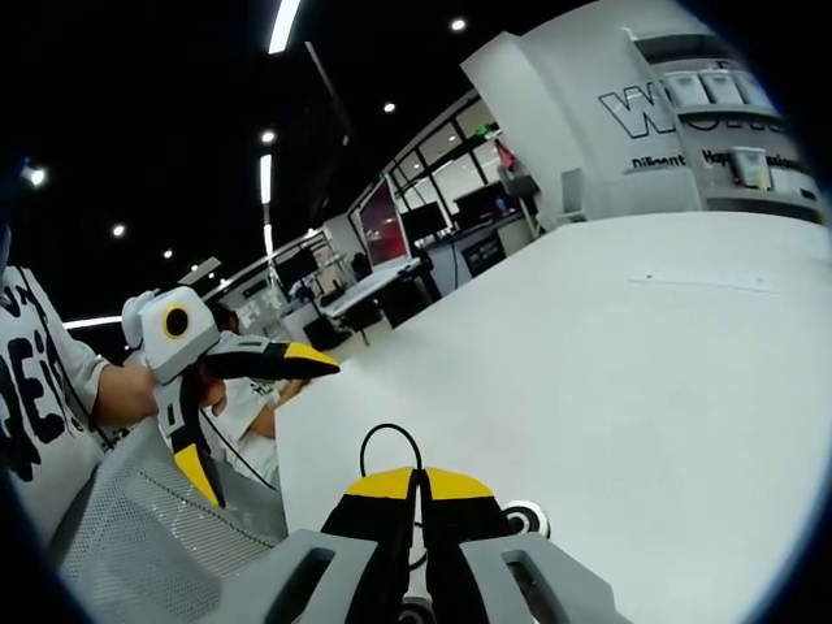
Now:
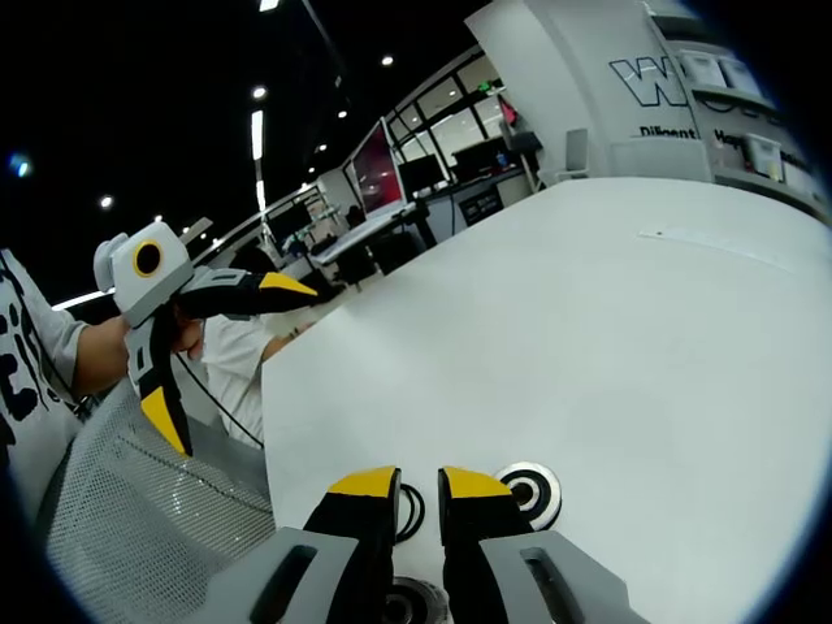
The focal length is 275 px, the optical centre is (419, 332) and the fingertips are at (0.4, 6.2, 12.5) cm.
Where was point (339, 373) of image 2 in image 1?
[352, 425]
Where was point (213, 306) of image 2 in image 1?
[239, 369]
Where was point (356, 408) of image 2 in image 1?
[370, 458]
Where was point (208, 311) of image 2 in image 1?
[234, 373]
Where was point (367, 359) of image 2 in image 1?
[378, 412]
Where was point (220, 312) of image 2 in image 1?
[245, 375]
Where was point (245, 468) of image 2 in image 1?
[263, 510]
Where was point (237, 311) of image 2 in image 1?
[262, 375]
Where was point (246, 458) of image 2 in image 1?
[264, 501]
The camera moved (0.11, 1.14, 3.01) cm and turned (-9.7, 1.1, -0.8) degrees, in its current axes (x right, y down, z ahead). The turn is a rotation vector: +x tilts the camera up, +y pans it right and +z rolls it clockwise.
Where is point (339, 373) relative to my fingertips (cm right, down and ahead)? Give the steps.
Match in image 1: (352, 425)
Lens distortion: small
With the camera's turn undone = (352, 425) rotated by (9.7, -1.1, 0.8) degrees = (348, 375)
Parallax in x = 348 - 339 = 9 px, too small to triangulate
Estimated depth ≈ 33.3 cm
Right of the camera ≈ -10.0 cm
Down from the camera ≈ 5.2 cm
From the fingertips = (right, down, depth) - fingertips = (-10.0, 5.2, 33.3) - (0.4, 6.2, 12.5) = (-10.4, -1.0, 20.8) cm
Would the fingertips close on that exact spot? no
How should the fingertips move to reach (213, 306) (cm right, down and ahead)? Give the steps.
Match in image 1: (239, 369)
Lens distortion: too large to triangulate
Estimated depth ≈ 17.9 cm
Right of the camera ≈ -16.9 cm
Down from the camera ≈ -2.1 cm
From the fingertips = (right, down, depth) - fingertips = (-16.9, -2.1, 17.9) - (0.4, 6.2, 12.5) = (-17.3, -8.3, 5.4) cm
Would the fingertips close on that exact spot? no
